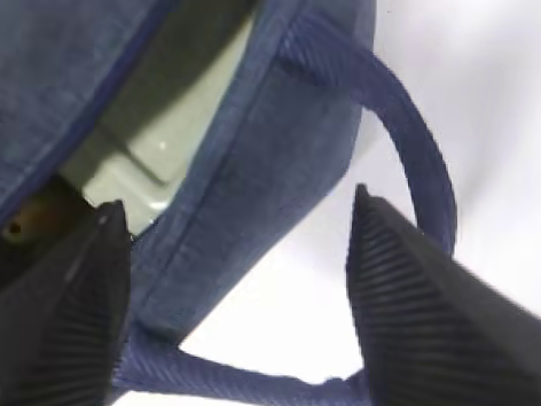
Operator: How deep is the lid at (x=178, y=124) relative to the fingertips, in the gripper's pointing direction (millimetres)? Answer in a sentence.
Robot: The fingertips would come level with the lid at (x=178, y=124) after a forward move of 112 millimetres.
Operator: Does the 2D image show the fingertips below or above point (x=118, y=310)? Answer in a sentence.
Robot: The fingertips appear above point (x=118, y=310) in the 2D image.
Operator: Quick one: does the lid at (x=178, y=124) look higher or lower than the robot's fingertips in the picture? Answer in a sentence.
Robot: The lid at (x=178, y=124) is higher in the picture.
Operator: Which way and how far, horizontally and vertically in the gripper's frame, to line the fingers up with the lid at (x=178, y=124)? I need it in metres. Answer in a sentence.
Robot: Move the gripper 0.023 metres to the left and 0.025 metres down.
